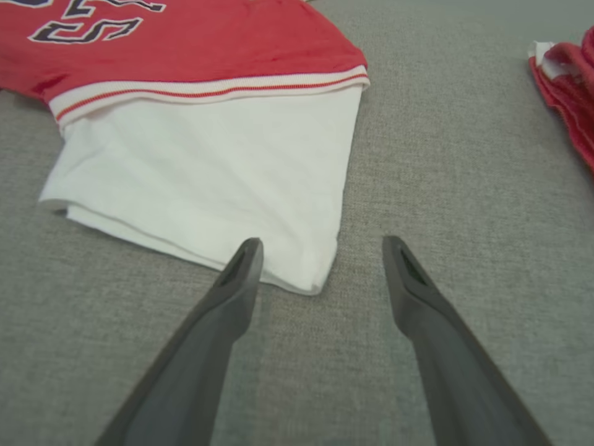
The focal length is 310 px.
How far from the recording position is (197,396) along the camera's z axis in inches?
2.52

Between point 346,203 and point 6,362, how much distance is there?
0.135 m

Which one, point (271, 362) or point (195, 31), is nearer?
point (271, 362)

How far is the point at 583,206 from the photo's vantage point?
13.6cm

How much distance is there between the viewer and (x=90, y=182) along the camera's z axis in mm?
133

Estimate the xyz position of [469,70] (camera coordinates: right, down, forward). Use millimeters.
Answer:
(115, -102, 196)

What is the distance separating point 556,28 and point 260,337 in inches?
13.95

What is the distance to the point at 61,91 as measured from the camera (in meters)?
0.155

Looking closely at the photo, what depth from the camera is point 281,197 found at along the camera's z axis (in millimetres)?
131

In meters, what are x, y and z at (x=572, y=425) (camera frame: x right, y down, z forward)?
(0.091, 0.067, 0.092)

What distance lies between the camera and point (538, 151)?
0.155 m

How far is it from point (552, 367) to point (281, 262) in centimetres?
10.3

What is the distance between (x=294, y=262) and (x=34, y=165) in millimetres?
133

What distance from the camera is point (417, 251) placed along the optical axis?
12.2cm

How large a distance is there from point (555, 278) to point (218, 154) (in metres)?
0.154

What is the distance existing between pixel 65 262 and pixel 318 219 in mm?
100

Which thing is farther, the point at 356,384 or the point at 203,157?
the point at 203,157

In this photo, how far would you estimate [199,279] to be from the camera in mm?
116

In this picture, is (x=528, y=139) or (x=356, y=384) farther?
(x=528, y=139)

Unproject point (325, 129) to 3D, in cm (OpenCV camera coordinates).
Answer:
(1.4, -4.8, 15.4)

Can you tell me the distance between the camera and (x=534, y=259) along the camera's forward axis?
0.397 feet
